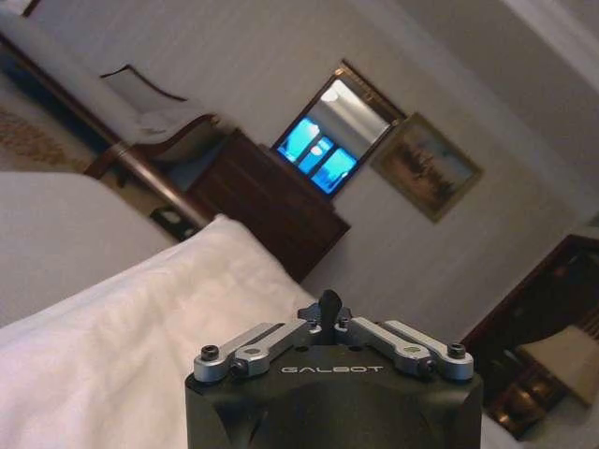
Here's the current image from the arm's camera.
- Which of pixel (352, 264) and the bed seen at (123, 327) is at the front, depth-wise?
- The bed seen at (123, 327).
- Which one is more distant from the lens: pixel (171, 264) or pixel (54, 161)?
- Pixel (54, 161).
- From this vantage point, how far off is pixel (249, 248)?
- 4 feet.
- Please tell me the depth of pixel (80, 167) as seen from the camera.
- 8 feet.
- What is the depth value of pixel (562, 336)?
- 7 feet.
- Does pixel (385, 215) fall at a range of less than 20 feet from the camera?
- Yes.
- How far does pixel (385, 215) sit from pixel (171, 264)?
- 9 feet.
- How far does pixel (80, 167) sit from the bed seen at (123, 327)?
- 7 feet.
